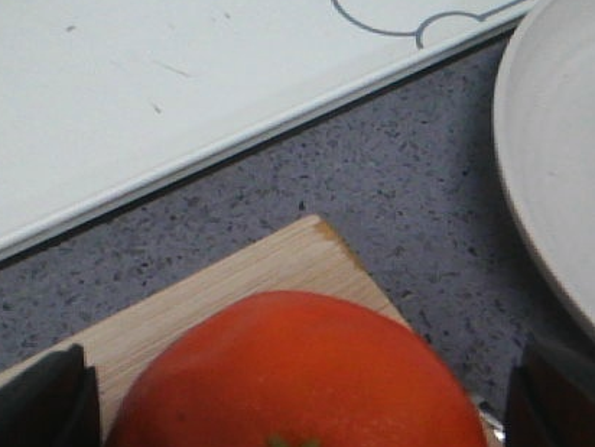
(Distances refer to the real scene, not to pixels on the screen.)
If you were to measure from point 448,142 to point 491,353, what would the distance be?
0.075m

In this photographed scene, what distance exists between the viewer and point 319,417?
0.304 feet

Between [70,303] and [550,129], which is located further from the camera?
[550,129]

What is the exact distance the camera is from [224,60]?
246mm

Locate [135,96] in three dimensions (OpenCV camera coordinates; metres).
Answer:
(-0.053, -0.042, 0.234)

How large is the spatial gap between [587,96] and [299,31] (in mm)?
102

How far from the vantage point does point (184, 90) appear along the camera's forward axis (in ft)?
0.778

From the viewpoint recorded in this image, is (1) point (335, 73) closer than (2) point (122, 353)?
No

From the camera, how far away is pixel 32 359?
0.553 feet

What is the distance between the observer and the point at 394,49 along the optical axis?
0.252m

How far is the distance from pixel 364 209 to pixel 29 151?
10.4 centimetres

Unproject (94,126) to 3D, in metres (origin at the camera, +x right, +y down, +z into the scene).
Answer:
(-0.064, -0.031, 0.226)

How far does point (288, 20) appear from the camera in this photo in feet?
0.848

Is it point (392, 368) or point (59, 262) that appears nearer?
point (392, 368)

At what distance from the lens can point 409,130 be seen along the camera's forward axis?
23.6cm

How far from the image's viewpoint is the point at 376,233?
212 mm

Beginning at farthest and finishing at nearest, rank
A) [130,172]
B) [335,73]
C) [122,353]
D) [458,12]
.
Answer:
[458,12]
[335,73]
[130,172]
[122,353]

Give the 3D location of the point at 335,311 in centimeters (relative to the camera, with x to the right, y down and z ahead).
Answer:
(0.6, 1.4, 11.2)

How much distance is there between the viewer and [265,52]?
0.248 metres

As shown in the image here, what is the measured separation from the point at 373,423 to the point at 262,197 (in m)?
0.130

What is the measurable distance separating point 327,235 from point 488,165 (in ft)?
0.230

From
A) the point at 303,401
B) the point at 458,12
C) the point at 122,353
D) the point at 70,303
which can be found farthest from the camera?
the point at 458,12

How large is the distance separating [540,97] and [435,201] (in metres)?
0.053
